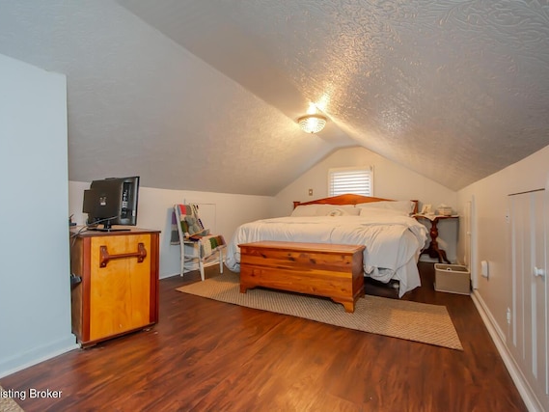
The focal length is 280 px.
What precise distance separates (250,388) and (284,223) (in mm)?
2266

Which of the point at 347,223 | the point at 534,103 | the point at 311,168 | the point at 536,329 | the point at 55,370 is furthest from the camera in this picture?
the point at 311,168

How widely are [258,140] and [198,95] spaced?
4.34 feet

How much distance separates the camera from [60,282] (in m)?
1.79

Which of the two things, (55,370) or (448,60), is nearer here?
(448,60)

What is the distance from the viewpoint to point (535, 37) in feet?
2.10

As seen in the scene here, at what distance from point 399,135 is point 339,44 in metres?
1.44

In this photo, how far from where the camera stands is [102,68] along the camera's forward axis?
76.0 inches

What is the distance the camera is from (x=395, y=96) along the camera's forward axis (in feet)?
5.05

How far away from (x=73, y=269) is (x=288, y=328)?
64.9 inches

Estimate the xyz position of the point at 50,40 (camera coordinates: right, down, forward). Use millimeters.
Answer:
(-1341, -993, 1607)

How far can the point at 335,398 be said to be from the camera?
4.53ft

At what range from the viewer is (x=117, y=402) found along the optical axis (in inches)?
51.5

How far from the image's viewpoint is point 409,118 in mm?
1799

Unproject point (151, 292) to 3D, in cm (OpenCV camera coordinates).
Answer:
(-98, 69, 217)

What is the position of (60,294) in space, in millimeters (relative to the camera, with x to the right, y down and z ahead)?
(-1422, 589, 1785)

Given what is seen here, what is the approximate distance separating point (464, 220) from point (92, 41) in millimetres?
4317

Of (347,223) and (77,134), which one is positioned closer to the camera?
(77,134)

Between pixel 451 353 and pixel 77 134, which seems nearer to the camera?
pixel 451 353

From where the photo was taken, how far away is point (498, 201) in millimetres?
2006

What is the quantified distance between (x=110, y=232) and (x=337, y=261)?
1.87 m

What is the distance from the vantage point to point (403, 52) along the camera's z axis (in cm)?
103

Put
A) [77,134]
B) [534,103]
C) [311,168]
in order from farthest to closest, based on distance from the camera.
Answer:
[311,168] > [77,134] > [534,103]
